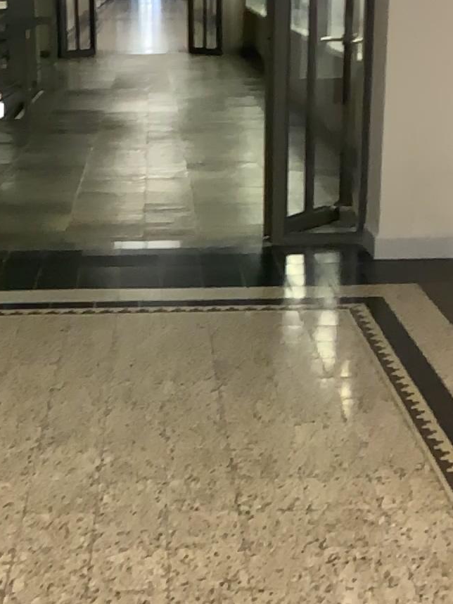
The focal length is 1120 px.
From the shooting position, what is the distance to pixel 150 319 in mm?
4710

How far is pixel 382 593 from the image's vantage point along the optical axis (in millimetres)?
2767

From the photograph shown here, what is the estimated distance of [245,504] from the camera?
3.21m

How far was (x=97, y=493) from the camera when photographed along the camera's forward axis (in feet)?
10.6

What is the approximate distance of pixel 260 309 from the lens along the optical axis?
15.9 feet

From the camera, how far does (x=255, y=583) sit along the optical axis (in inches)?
110
